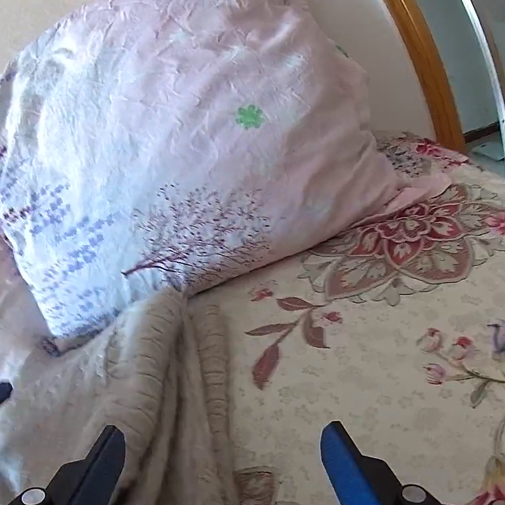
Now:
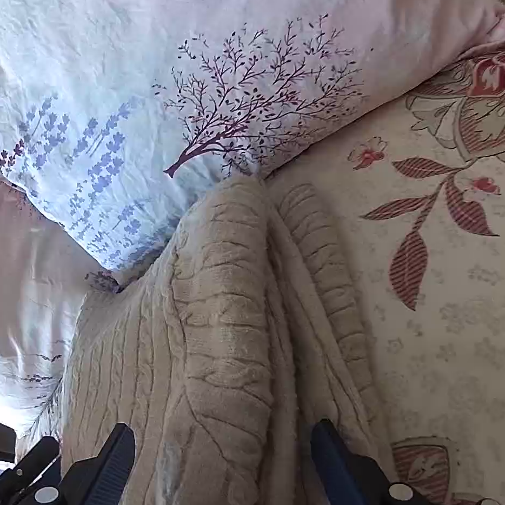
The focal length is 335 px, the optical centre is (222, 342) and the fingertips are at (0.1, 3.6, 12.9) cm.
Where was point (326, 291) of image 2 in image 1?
[207, 373]
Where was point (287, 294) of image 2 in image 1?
[181, 371]
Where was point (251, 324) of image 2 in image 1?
[154, 376]
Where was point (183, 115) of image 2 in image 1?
[146, 237]
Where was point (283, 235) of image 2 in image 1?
[188, 334]
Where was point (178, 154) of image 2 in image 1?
[135, 263]
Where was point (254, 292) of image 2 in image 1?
[160, 359]
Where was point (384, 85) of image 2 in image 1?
[286, 244]
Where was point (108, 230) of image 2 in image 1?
[67, 303]
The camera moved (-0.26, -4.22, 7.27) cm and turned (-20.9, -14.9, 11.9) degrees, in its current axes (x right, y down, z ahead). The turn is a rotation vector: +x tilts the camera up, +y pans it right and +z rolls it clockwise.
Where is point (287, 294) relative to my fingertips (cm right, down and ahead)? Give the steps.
Same point in image 1: (181, 371)
Lens distortion: small
Without the rotation = (181, 371) rotated by (20.9, 14.9, -11.9) degrees = (263, 245)
Parallax in y = 245 − 294 = -49 px
Pixels from centre = 245 − 342 = -97 px
Depth = (focal length × move down − pixels from centre × move ahead) ÷ parallax = (335 × (-4.22) − (-97) × 7.27) ÷ (-49) = (-1413.7 − (-705.19)) ÷ (-49) = -708.51 ÷ (-49) = 14.5 cm
Right of the camera = (x − centre x) × depth ÷ focal length = (287 − 222) × 14.5 ÷ 335 = 2.8 cm
Down from the camera = (y − centre y) × depth ÷ focal length = (294 − 342) × 14.5 ÷ 335 = -2.1 cm
Offset = (right, down, depth) − fingertips = (2.8, -2.1, 14.5) − (0.1, 3.6, 12.9) = (2.7, -5.7, 1.6) cm
Between the fingers? no
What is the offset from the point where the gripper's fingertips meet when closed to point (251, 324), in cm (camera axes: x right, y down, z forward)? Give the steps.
Same point in image 1: (154, 376)
Lens distortion: small
Without the rotation = (154, 376) rotated by (20.9, 14.9, -11.9) degrees = (237, 257)
Parallax in y = 257 − 324 = -67 px
Pixels from centre = 257 − 342 = -85 px
Depth = (focal length × move down − pixels from centre × move ahead) ÷ parallax = (335 × (-4.22) − (-85) × 7.27) ÷ (-67) = (-1413.7 − (-617.95)) ÷ (-67) = -795.75 ÷ (-67) = 11.9 cm
Right of the camera = (x − centre x) × depth ÷ focal length = (251 − 222) × 11.9 ÷ 335 = 1.0 cm
Down from the camera = (y − centre y) × depth ÷ focal length = (324 − 342) × 11.9 ÷ 335 = -0.6 cm
Offset = (right, down, depth) − fingertips = (1.0, -0.6, 11.9) − (0.1, 3.6, 12.9) = (0.9, -4.2, -1.0) cm
Between the fingers? no
